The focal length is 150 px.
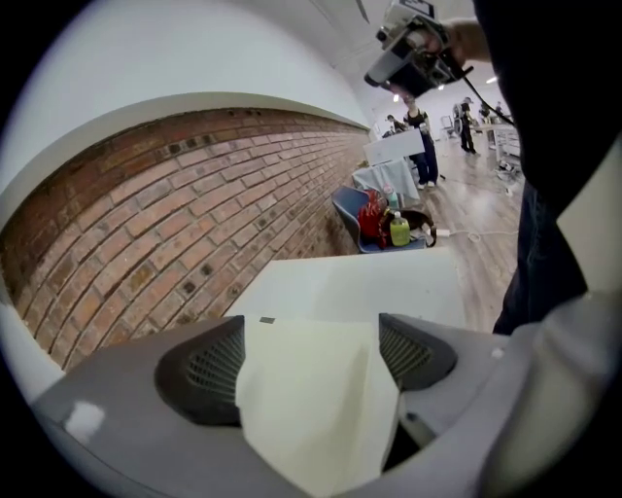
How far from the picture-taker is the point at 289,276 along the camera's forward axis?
46.0 centimetres

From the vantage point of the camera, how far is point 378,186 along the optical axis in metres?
1.490

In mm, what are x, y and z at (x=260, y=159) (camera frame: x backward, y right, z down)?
(-618, -248, -421)

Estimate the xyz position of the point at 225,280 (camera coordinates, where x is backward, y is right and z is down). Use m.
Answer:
(-0.456, -0.299, 0.116)

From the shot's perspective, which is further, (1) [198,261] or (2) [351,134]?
(2) [351,134]

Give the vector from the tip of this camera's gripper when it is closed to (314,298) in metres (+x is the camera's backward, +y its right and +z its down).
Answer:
(-0.239, -0.004, 0.072)

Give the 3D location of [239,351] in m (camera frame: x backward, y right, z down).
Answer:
(-0.070, -0.043, 0.061)

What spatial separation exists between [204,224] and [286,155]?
60.7cm

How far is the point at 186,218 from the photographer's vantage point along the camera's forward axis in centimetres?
37.0

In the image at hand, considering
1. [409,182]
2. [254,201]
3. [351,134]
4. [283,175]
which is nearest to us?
[254,201]

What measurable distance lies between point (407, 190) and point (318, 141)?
3.439 ft

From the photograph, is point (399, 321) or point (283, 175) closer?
point (399, 321)

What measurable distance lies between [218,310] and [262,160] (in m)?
0.666

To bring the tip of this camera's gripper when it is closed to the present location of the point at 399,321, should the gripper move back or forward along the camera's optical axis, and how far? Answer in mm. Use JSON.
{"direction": "back", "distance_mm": 48}

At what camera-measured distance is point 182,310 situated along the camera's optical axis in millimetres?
329

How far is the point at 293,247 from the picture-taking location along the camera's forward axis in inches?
28.84

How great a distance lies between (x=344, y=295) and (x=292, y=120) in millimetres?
1140

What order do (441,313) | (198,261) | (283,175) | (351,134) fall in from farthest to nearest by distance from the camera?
1. (351,134)
2. (283,175)
3. (198,261)
4. (441,313)

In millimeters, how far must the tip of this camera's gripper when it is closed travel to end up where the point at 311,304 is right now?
242

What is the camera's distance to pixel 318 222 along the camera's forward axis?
936 millimetres

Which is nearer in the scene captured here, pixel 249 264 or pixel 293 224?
pixel 249 264

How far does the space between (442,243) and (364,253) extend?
0.879 meters

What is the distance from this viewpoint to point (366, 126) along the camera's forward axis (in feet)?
8.965

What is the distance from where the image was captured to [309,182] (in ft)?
2.992

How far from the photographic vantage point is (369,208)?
836 mm

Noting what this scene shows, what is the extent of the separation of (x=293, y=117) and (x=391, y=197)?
0.895 metres

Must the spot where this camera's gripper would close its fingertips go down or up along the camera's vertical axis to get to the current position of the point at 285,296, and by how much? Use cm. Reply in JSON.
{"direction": "down", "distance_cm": 8.5}
